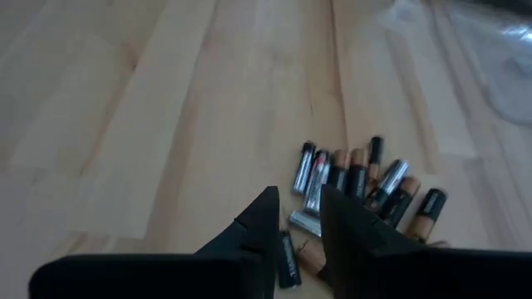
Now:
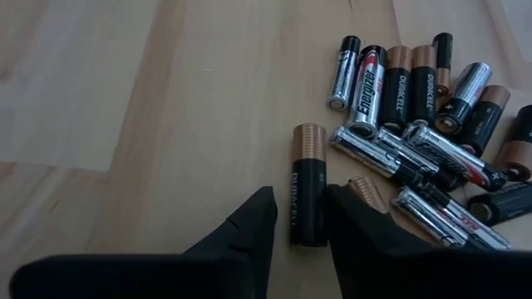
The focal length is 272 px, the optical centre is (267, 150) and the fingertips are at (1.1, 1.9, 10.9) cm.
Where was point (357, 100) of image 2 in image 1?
[309, 190]
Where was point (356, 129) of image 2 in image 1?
[306, 212]
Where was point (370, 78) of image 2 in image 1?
[318, 175]
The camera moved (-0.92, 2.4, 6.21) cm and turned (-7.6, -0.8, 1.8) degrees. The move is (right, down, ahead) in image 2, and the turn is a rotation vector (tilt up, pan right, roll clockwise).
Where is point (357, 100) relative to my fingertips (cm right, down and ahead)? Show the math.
Same point in image 1: (309, 190)
Lens distortion: small
With the camera's turn undone = (309, 190) rotated by (7.6, 0.8, -1.8) degrees = (313, 152)
Disparity in y = 152 - 100 = 52 px
Pixels from centre = 152 - 150 = 2 px
Depth = (focal length × move down - pixels from centre × move ahead) / disparity = (272 × 2.4 - 2 × 6.21) / 52 = (652.8 - 12.42) / 52 = 640.38 / 52 = 12.3 cm
Right of the camera = (x - centre x) × depth / focal length = (357 - 267) × 12.3 / 272 = 4.1 cm
Down from the camera = (y - centre y) × depth / focal length = (100 - 150) × 12.3 / 272 = -2.3 cm
From the fingertips = (right, down, depth) - fingertips = (4.1, -2.3, 12.3) - (1.1, 1.9, 10.9) = (3.0, -4.2, 1.4) cm
Between the fingers? no
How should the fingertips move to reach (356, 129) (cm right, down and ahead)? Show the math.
Same point in image 1: (306, 212)
Lens distortion: small
With the camera's turn undone = (306, 212) rotated by (7.6, 0.8, -1.8) degrees = (310, 174)
Disparity in x = 310 - 356 = -46 px
Pixels from centre = 310 - 267 = 43 px
Depth = (focal length × move right - pixels from centre × move ahead) / disparity = (272 × (-0.92) - 43 × 6.21) / (-46) = (-250.24 - 267.03) / (-46) = -517.27 / (-46) = 11.2 cm
Right of the camera = (x - centre x) × depth / focal length = (356 - 267) × 11.2 / 272 = 3.7 cm
Down from the camera = (y - centre y) × depth / focal length = (129 - 150) × 11.2 / 272 = -0.9 cm
From the fingertips = (right, down, depth) - fingertips = (3.7, -0.9, 11.2) - (1.1, 1.9, 10.9) = (2.6, -2.8, 0.3) cm
Between the fingers? no
